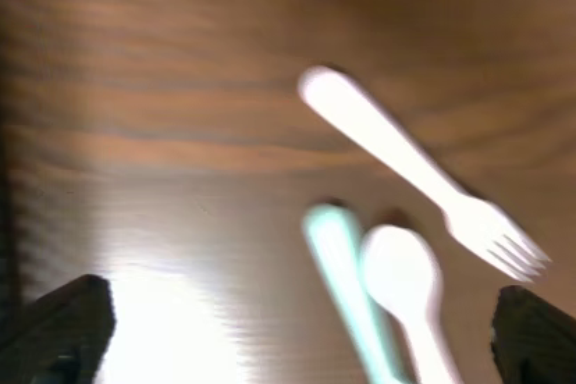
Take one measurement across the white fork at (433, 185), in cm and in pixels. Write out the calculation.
True size ≈ 17.9 cm
Endpoints: (304, 72), (536, 275)
Apparent size = √((536 - 304)² + (275 - 72)²) = 308 px
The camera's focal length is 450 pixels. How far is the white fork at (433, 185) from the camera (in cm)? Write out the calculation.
Distance from the camera = focal length × true size / apparent size = 450 × 17.9 / 308 = 26.2 cm
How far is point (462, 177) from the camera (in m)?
0.254
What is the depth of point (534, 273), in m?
0.263
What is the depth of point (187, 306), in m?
0.243
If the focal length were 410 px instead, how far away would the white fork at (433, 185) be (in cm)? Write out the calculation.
Distance from the camera = focal length × true size / apparent size = 410 × 17.9 / 308 = 23.8 cm
